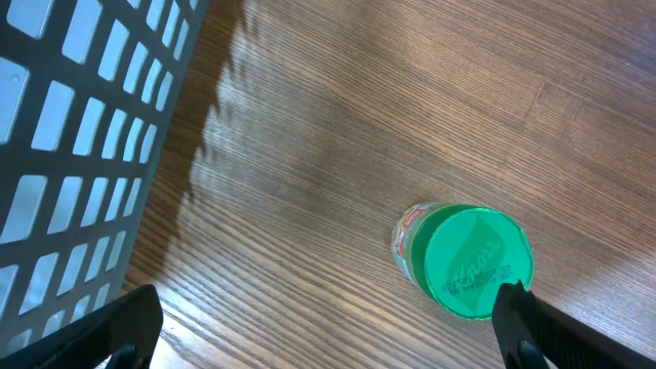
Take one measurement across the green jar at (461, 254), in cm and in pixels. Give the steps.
True size ~ 6.2 cm
Endpoints: (430, 295), (497, 211)
Size in pixels = sqrt((497 - 430)**2 + (295 - 211)**2) = 107 px
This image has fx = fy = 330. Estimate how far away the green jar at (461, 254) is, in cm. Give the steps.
Depth = focal length * true size / size in pixels = 330 * 6.2 / 107 = 19.1 cm
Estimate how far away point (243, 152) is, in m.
0.272
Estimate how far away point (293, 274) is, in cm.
27.2
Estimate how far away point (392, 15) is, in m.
0.280
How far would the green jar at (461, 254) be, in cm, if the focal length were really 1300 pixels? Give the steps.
Depth = focal length * true size / size in pixels = 1300 * 6.2 / 107 = 75.3 cm
